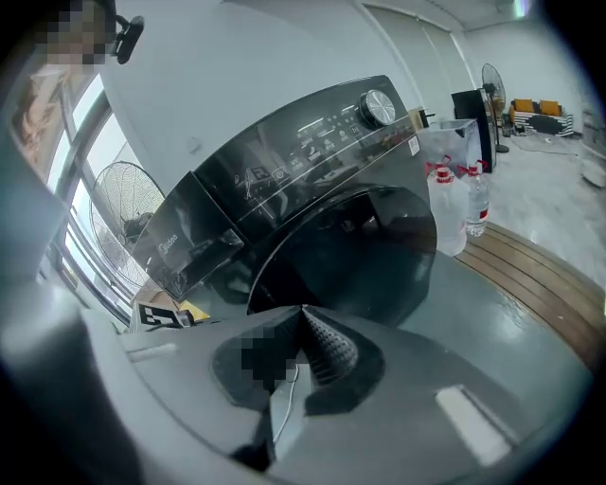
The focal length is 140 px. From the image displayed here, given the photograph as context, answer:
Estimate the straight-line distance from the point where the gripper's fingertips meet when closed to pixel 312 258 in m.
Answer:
0.125

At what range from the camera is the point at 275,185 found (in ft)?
0.610

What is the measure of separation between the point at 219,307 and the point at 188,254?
0.131 metres

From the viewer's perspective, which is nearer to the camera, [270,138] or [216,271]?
[270,138]

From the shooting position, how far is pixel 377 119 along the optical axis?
0.172m

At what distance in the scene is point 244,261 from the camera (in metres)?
0.216

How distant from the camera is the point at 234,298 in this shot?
0.244m

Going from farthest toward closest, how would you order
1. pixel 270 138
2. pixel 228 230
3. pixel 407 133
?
pixel 407 133 → pixel 228 230 → pixel 270 138

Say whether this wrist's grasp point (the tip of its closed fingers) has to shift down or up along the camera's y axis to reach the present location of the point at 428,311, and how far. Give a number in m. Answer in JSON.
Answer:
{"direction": "down", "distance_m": 0.293}

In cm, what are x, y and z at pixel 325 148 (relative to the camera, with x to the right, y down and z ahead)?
(3.1, -12.8, 18.4)

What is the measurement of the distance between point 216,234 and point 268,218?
0.079 meters

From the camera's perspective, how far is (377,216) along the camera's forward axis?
23.3 centimetres

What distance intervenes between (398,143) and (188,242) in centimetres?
39.7

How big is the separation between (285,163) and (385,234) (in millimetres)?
220

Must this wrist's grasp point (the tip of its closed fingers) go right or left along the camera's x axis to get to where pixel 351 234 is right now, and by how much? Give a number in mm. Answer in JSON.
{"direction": "right", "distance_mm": 86}

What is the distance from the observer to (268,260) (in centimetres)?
19.4

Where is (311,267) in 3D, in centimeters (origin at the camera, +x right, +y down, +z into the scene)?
(1.4, 4.9, 23.4)

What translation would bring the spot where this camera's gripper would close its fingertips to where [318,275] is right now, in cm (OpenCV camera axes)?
(3.3, 1.2, 13.7)

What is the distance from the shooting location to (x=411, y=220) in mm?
259

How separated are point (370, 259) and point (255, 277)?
0.221 metres

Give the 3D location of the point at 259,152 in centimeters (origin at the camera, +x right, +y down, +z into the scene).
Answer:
(-5.7, -11.0, 16.6)

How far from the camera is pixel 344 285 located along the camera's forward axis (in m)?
0.275

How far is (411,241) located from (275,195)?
1.024 feet

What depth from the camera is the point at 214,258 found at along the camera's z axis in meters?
0.200

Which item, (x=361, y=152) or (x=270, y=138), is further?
(x=361, y=152)

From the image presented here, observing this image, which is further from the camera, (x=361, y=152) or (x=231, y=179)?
(x=361, y=152)

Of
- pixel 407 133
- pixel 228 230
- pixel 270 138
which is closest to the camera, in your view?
pixel 270 138
